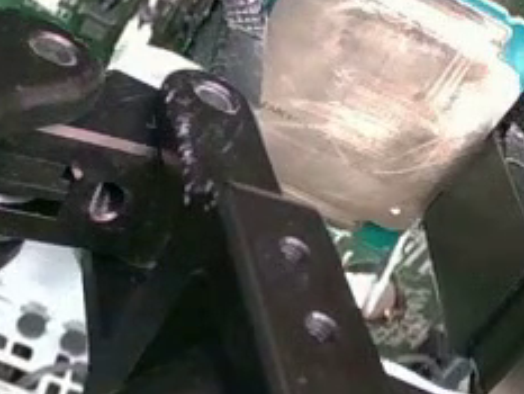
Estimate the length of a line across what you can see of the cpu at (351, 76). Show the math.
Real span ≈ 3.9 cm
Edges: (265, 27), (472, 145)
Span in the image = √((472 − 265)² + (145 − 27)²) = 238 px
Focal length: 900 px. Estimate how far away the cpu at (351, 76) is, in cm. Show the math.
Depth = focal length × real span / span in the image = 900 × 3.9 / 238 = 14.7 cm
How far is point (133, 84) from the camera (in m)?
0.117
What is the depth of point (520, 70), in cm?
14.3
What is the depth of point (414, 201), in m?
0.154
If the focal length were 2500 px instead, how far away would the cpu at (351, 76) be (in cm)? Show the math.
Depth = focal length × real span / span in the image = 2500 × 3.9 / 238 = 41.0 cm
